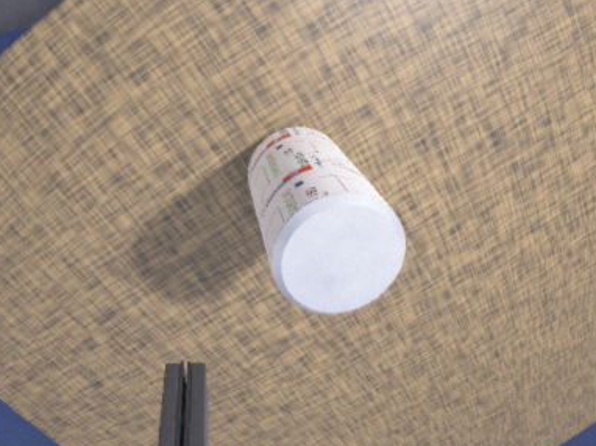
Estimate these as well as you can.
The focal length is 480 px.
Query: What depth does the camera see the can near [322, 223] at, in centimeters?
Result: 21.0 cm
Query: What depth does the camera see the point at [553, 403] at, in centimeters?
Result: 52.7 cm
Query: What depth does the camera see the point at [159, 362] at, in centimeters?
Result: 38.1 cm
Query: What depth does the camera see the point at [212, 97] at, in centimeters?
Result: 29.5 cm
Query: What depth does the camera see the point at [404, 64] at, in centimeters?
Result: 30.9 cm
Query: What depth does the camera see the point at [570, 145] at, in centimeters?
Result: 36.1 cm
